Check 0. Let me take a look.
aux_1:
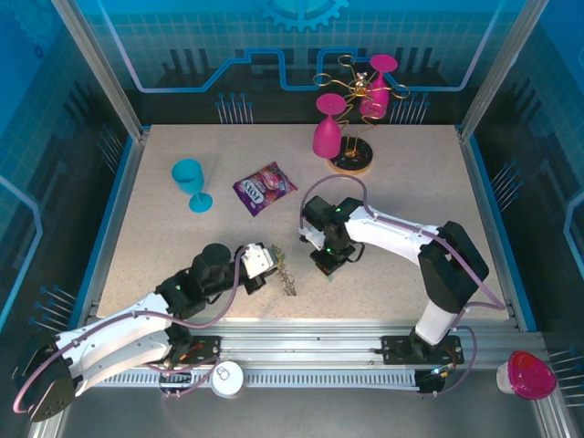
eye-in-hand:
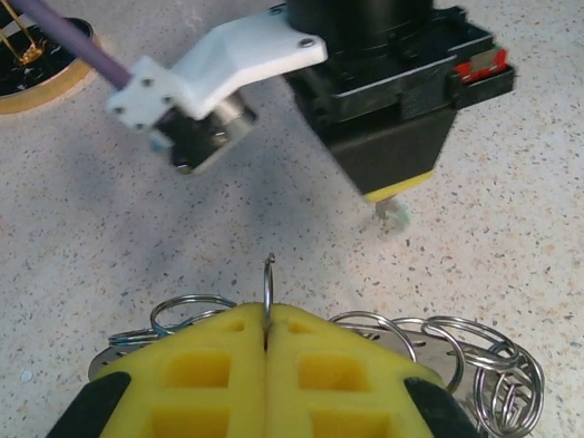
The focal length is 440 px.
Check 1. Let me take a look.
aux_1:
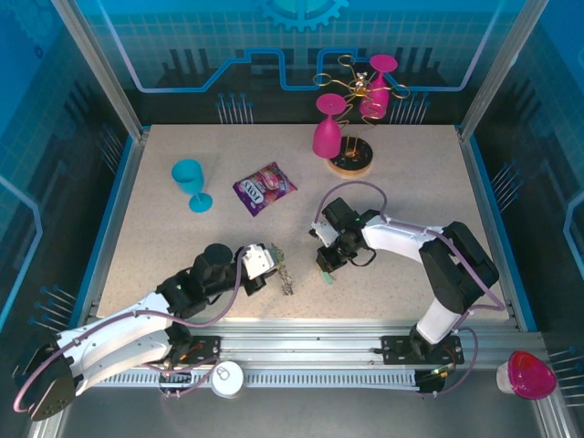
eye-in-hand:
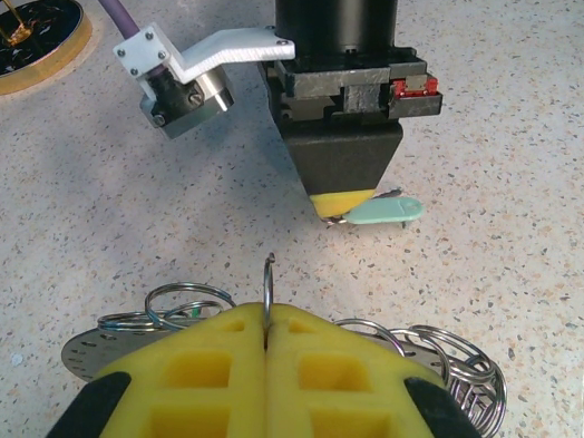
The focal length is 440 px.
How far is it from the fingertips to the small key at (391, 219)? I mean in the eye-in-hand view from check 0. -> 20.3 cm
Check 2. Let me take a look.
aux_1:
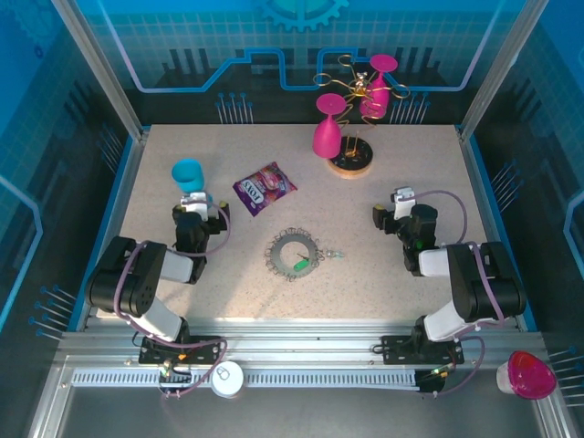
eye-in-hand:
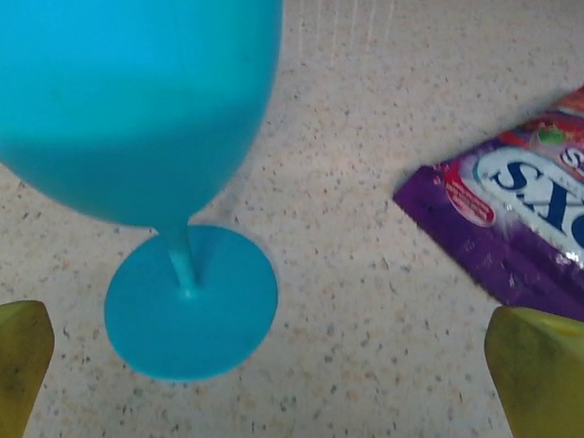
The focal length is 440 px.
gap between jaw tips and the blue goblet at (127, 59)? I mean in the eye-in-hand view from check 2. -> 6.1 cm
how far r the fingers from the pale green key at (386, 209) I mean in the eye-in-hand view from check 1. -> 17.7 cm
